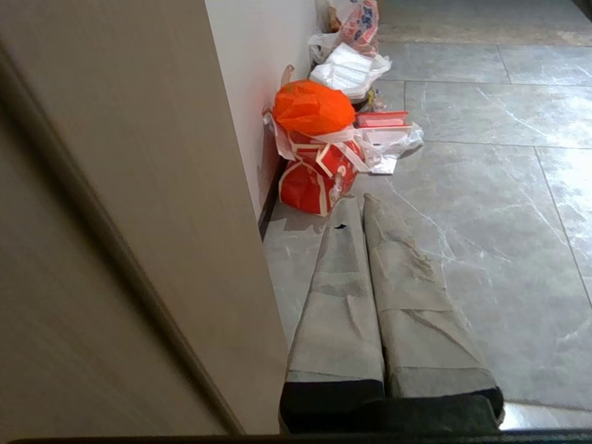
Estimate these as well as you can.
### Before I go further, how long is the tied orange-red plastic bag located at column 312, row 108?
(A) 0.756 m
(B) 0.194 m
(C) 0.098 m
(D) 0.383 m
B

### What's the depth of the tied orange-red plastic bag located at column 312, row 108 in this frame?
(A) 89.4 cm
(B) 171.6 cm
A

